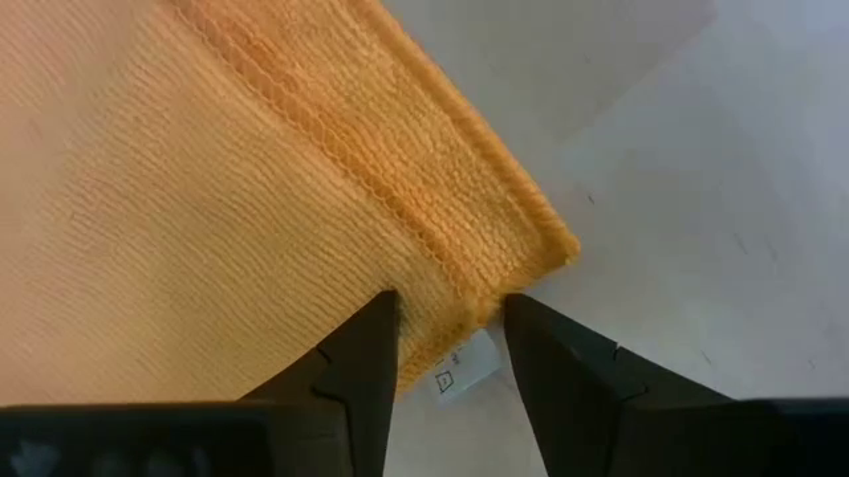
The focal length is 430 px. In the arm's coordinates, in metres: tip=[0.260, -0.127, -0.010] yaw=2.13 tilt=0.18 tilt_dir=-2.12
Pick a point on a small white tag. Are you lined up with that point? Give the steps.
Small white tag: at (457, 369)
Where the gripper would land: (464, 310)
Error right in the image ≈ -0.001 m
Error up in the image ≈ -0.017 m
Image right, in the arm's axes = (cos(yaw), sin(yaw)) = (cos(2.13), sin(2.13)) = (-0.531, 0.848)
Image up, in the arm's axes = (-sin(yaw), cos(yaw)) = (-0.848, -0.531)
Move = error right · image right + error up · image up = -0.001 · (-0.531, 0.848) + (-0.017) · (-0.848, -0.531) = (0.015, 0.008) m
New position = tip + move = (0.260, -0.127) + (0.015, 0.008) = (0.275, -0.119) m
Length of the move = √(0.015² + 0.008²) = 0.017 m
Lined up (within 0.02 m)? 0.017 < 0.02, so yes
